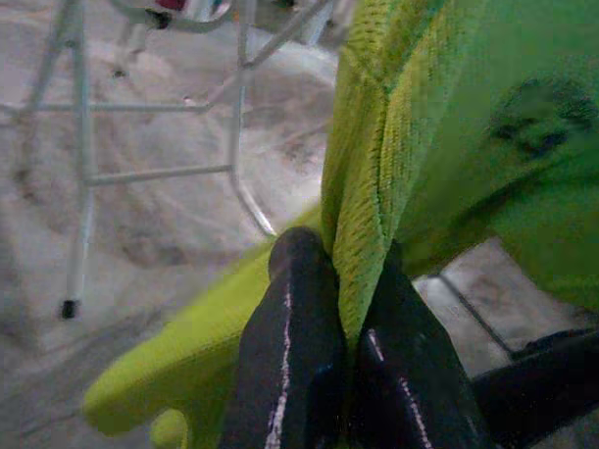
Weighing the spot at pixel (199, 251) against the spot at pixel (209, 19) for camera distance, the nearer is the spot at pixel (209, 19).
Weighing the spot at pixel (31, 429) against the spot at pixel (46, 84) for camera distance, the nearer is the spot at pixel (31, 429).
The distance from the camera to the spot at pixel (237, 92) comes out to 91 cm.
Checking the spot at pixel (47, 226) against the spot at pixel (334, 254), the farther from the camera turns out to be the spot at pixel (47, 226).
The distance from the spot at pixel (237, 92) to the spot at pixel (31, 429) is 74 cm.
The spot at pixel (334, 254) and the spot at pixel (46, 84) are 89 cm apart.
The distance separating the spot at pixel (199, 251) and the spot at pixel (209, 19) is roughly 51 cm.
